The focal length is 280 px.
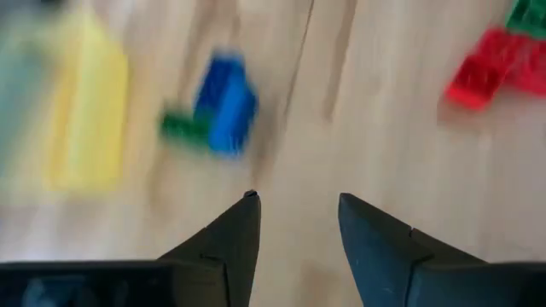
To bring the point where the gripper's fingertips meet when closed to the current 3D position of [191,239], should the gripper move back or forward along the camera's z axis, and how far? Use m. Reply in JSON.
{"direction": "back", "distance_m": 0.042}

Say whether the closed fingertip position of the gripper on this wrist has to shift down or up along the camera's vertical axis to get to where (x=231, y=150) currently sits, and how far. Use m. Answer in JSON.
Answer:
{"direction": "up", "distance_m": 0.024}

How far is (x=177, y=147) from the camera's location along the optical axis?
29.3 centimetres

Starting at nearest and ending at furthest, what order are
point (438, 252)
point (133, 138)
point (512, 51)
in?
point (438, 252) < point (512, 51) < point (133, 138)

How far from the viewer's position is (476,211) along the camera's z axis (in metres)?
0.21

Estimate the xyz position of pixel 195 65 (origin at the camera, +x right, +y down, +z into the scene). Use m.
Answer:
(-0.090, -0.102, 0.310)

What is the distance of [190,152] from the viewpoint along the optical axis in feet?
0.94

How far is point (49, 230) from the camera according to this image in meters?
0.31

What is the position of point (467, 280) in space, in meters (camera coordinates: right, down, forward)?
(0.031, 0.020, 0.044)

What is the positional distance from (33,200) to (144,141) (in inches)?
6.44

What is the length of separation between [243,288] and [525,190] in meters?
0.24

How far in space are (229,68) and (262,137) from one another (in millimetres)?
75

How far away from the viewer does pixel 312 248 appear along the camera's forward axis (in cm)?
23.7

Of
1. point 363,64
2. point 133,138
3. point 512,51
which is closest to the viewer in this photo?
point 512,51

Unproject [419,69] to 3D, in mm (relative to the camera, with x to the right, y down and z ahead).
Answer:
(129, -78, 246)

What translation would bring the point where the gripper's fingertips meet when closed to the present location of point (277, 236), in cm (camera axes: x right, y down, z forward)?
(-0.8, 5.3, 13.7)

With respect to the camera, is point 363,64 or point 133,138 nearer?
point 363,64

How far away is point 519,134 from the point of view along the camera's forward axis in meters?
0.22

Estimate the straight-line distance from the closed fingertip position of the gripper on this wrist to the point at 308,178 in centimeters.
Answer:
14.3

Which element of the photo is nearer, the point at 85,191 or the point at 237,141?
the point at 237,141

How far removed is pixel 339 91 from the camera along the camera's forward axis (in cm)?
26.1

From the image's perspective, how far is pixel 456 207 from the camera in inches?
8.51

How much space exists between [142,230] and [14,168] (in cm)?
16.8

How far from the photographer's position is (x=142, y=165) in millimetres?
299

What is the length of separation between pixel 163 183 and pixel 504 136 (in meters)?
0.31

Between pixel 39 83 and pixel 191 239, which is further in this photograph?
pixel 39 83

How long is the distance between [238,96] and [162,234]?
0.16m
